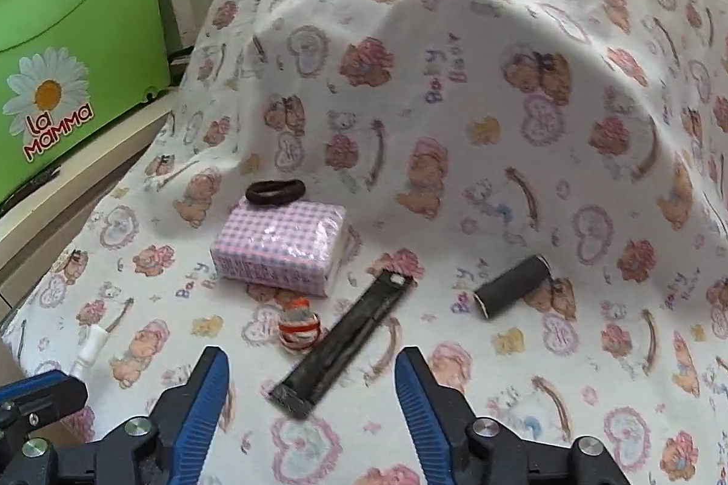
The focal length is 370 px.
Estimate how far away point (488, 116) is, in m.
0.177
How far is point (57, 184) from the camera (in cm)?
33.4
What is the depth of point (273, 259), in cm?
20.6
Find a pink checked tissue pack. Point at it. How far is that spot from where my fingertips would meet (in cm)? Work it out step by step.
Where the fingertips would meet: at (315, 361), depth: about 12.9 cm
Pink checked tissue pack: at (290, 247), depth: about 20.7 cm
Ahead = object depth - fingertip depth = 20.7 - 12.9 = 7.8 cm
Right of the fingertips: about -1.3 cm
Down from the fingertips: about -4.2 cm
Total distance = sqrt(ahead^2 + right^2 + down^2) = sqrt(7.8^2 + (-1.3)^2 + (-4.2)^2) = 9.0 cm
